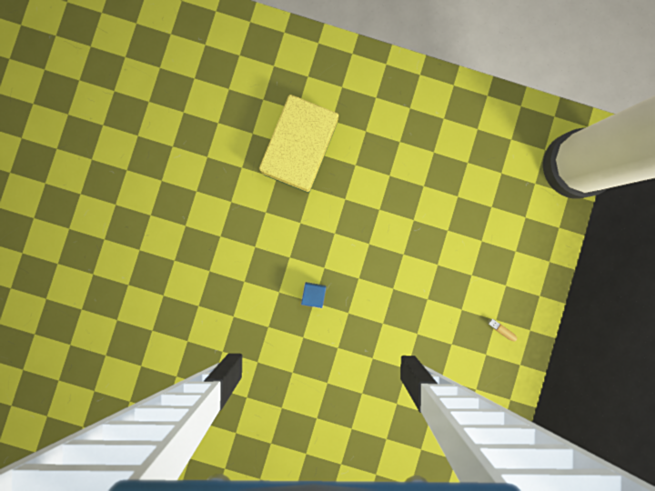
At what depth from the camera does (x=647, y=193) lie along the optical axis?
62.8cm

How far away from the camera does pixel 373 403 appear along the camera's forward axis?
0.468m

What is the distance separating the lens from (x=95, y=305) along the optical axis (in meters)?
0.464

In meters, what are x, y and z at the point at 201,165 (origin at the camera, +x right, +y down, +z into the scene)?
(-0.166, -0.106, 0.471)

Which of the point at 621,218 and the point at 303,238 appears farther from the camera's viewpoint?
the point at 621,218

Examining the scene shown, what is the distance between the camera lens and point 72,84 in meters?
0.470

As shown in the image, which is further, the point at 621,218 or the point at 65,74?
the point at 621,218

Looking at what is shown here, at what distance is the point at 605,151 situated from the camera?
37.9 centimetres

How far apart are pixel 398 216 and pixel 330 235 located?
0.307ft

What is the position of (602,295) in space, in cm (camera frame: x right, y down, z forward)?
(50.4, 9.2, 65.7)

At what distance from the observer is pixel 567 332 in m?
0.716

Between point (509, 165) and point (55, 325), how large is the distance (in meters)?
0.631

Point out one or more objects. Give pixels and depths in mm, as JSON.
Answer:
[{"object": "plug", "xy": [502, 330], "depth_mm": 462}, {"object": "cube", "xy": [313, 295], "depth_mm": 443}, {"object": "sponge", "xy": [298, 144], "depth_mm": 445}]

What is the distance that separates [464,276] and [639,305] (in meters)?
0.344

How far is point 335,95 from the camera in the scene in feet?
1.565

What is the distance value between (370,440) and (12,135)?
24.12 inches

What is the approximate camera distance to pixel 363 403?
1.534 ft

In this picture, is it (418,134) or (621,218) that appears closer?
(418,134)
